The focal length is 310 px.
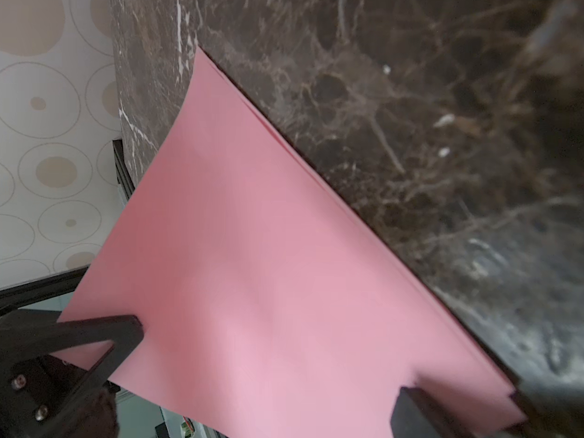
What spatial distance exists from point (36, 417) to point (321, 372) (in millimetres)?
138

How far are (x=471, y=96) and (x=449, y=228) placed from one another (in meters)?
0.028

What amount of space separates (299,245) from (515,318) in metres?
0.071

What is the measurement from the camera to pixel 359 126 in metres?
0.096

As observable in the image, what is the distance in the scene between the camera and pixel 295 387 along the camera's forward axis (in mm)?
151

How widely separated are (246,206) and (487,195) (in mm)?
100

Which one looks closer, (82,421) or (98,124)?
(82,421)

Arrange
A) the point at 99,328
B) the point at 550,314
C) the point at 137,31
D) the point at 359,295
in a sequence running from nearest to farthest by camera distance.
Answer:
the point at 550,314 → the point at 359,295 → the point at 99,328 → the point at 137,31

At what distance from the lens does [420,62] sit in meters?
0.079

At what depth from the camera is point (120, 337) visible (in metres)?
0.153

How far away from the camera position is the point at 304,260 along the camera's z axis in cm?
12.7

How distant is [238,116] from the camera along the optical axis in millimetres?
147

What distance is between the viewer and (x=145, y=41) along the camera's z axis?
24.2 centimetres

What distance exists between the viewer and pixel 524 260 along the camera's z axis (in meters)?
0.071

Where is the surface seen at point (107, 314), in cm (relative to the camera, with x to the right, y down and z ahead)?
(-9.9, 4.8, 15.6)

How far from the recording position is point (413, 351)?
0.313 feet

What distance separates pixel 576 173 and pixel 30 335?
0.646 ft

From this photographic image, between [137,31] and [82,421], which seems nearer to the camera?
[82,421]

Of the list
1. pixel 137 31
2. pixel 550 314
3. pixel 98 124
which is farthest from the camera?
pixel 98 124

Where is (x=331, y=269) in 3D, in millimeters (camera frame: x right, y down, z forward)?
(14, 17, 116)

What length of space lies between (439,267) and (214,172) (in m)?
0.117

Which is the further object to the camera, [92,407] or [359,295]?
[359,295]

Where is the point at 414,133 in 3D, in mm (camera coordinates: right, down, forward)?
(30, -20, 84)
